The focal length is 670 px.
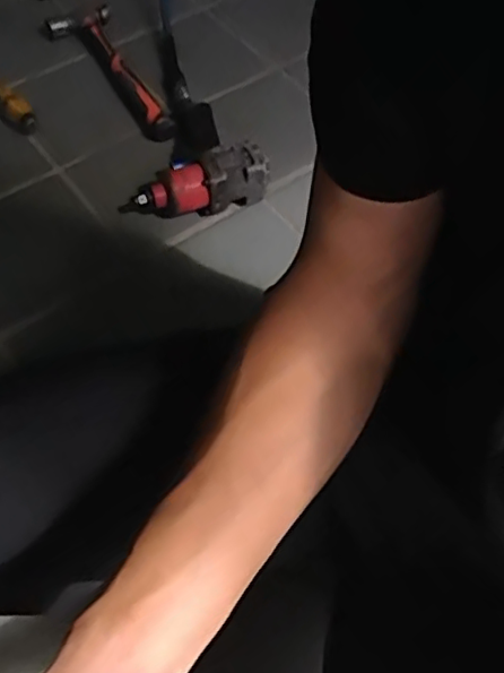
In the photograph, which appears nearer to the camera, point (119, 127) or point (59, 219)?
point (59, 219)

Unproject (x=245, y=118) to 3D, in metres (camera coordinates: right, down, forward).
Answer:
(-0.009, -0.327, 1.002)

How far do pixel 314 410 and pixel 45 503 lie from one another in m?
0.19

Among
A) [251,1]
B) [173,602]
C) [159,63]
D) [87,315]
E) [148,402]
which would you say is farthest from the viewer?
[251,1]

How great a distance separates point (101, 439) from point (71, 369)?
0.186ft

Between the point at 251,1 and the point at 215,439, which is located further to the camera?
the point at 251,1

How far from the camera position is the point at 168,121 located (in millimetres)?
994

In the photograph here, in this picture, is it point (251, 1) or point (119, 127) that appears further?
point (251, 1)

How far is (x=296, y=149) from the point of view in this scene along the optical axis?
38.38 inches

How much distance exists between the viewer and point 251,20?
1154mm

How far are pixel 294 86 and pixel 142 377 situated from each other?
0.77m

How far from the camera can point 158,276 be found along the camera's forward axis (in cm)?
87.3

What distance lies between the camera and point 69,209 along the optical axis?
36.04 inches

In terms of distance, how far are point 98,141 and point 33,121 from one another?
0.10 meters

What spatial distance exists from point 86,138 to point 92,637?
82.4 centimetres

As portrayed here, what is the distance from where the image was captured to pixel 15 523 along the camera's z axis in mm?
417

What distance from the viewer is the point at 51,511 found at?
421 millimetres

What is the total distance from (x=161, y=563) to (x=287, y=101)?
34.66 inches

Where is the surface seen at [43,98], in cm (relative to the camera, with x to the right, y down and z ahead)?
(-31.6, -36.0, 100.2)

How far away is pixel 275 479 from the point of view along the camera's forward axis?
334 millimetres

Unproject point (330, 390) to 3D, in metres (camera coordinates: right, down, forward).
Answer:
(0.040, 0.028, 0.347)

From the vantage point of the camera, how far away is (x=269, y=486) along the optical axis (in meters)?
0.33

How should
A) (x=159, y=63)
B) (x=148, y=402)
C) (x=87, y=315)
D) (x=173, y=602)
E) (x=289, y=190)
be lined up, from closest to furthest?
(x=173, y=602) < (x=148, y=402) < (x=87, y=315) < (x=289, y=190) < (x=159, y=63)
